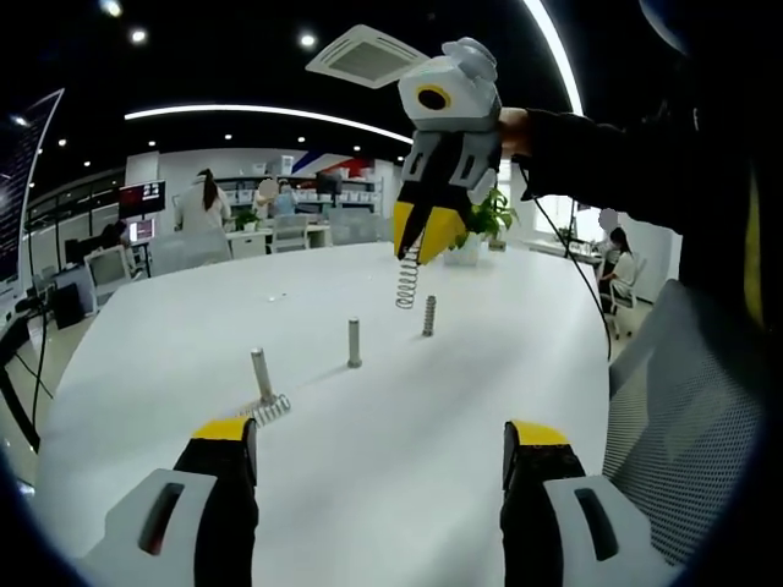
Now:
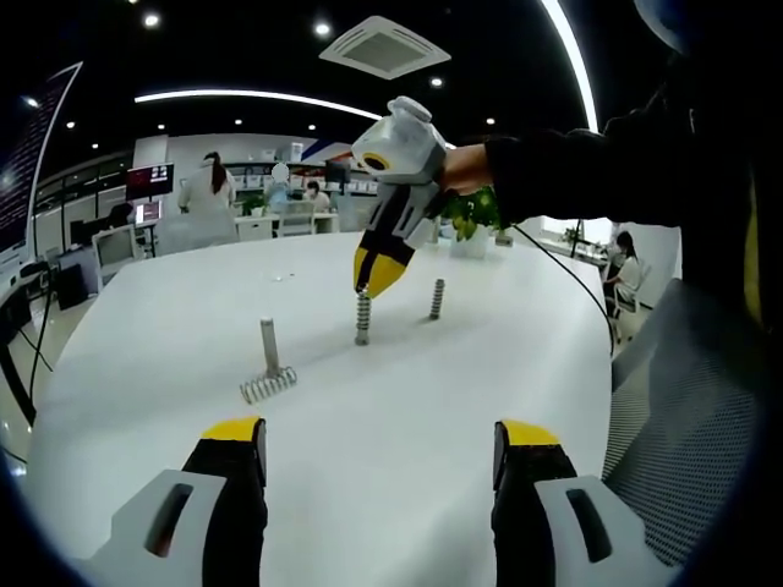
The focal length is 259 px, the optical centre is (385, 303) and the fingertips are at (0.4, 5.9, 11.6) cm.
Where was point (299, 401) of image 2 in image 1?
[293, 428]
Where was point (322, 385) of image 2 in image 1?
[317, 410]
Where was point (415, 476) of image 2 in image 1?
[412, 495]
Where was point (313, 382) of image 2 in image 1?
[308, 407]
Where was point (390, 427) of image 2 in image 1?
[385, 449]
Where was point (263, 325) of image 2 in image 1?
[254, 356]
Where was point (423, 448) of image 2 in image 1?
[420, 467]
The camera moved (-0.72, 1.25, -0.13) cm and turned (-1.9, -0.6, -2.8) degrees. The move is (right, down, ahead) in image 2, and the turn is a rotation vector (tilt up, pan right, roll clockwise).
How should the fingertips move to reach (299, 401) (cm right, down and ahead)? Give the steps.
Match in image 1: (293, 428)
Lens distortion: too large to triangulate
Depth ≈ 19.7 cm
Right of the camera ≈ -7.2 cm
Down from the camera ≈ 8.1 cm
From the fingertips = (right, down, depth) − fingertips = (-7.2, 8.1, 19.7) − (0.4, 5.9, 11.6) = (-7.6, 2.2, 8.1) cm
If I closed now, would that point be between the fingertips? no
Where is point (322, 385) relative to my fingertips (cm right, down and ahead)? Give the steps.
Match in image 1: (317, 410)
Lens distortion: too large to triangulate
Depth ≈ 22.0 cm
Right of the camera ≈ -5.7 cm
Down from the camera ≈ 7.4 cm
From the fingertips = (right, down, depth) − fingertips = (-5.7, 7.4, 22.0) − (0.4, 5.9, 11.6) = (-6.1, 1.5, 10.4) cm
If I closed now, would that point be between the fingertips? no
